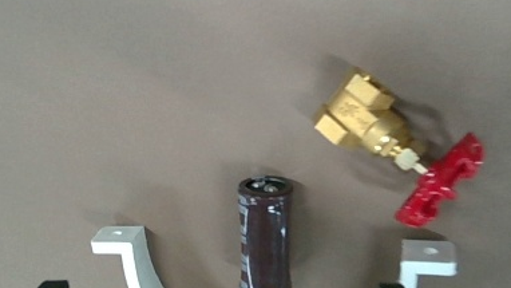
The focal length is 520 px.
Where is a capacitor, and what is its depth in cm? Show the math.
Position in the image: (266, 239)
Edges: (241, 239), (289, 239)
Size in pixels = 289 − 241 = 48 px
Actual size ≈ 2.5 cm
Distance from the camera = focal length × actual size ÷ size in pixels = 520 × 2.5 ÷ 48 = 27.1 cm
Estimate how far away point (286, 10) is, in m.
0.26
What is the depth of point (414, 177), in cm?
26.9
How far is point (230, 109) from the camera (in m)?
0.28
